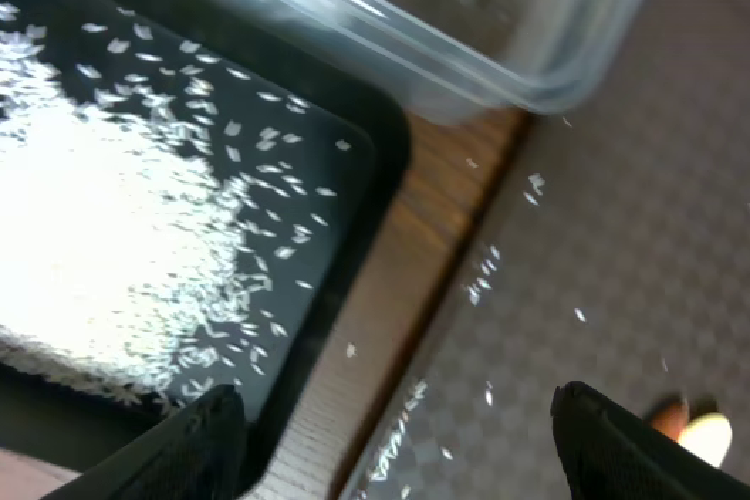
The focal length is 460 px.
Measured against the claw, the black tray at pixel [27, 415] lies left.
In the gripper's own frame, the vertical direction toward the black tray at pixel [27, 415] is down.
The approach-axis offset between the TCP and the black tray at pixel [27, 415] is 0.068 meters.
